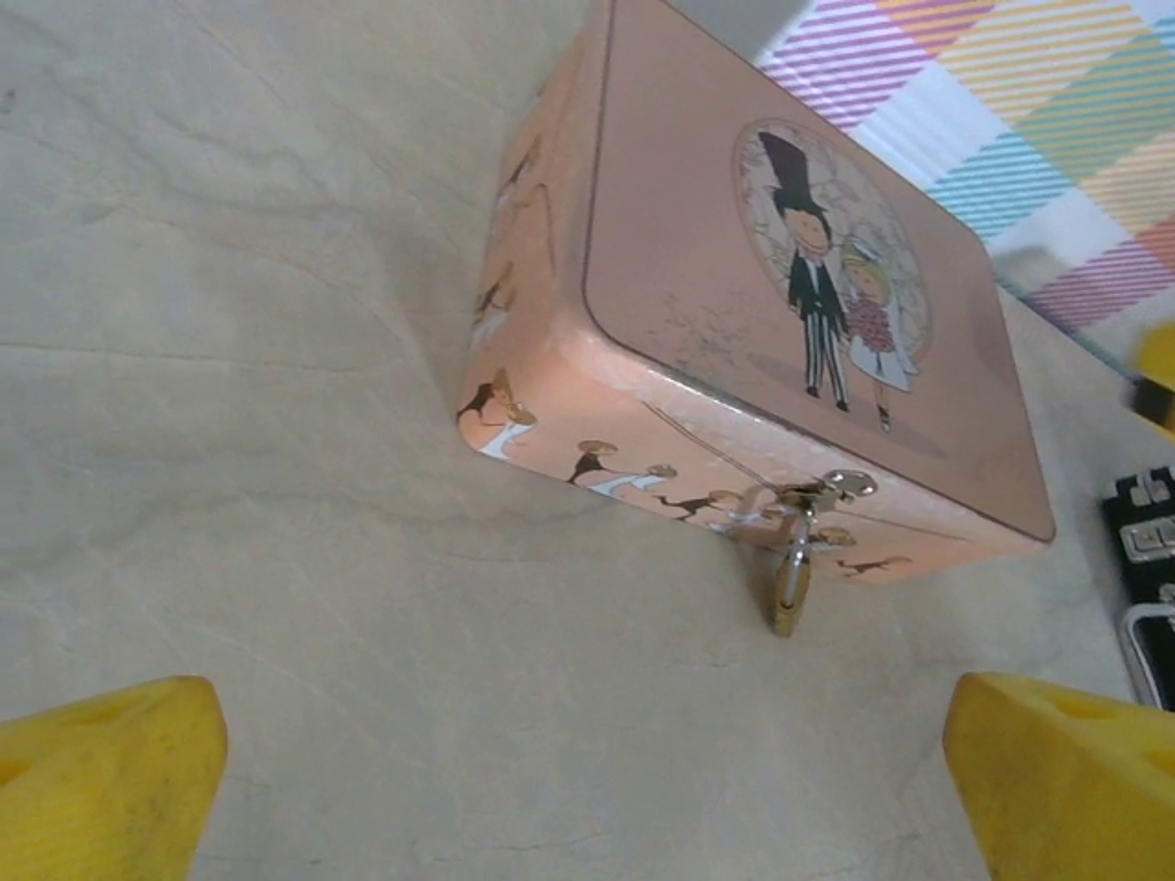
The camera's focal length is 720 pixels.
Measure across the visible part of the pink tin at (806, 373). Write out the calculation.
Real span: about 27.4 cm
Edges: (500, 183), (1054, 527)
Apparent span = sqrt((1054 - 500)^2 + (527 - 183)^2) = 652 px
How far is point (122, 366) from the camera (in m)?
0.208
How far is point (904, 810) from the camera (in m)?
0.315
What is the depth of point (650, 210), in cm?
23.0
